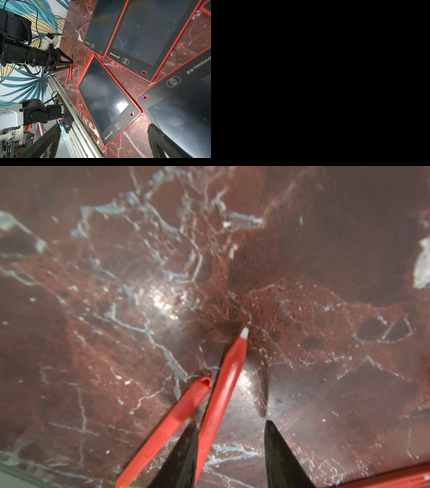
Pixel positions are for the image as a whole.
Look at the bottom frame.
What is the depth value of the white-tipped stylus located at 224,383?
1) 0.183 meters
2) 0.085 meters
2
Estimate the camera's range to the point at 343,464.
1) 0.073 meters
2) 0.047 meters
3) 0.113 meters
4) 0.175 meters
3
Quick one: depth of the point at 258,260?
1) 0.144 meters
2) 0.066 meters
2
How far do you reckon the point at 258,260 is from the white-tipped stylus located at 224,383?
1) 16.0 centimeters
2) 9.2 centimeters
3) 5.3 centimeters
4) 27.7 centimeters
3
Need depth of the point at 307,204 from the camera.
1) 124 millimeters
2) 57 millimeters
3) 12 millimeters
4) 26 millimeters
2
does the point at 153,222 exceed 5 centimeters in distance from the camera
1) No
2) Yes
2
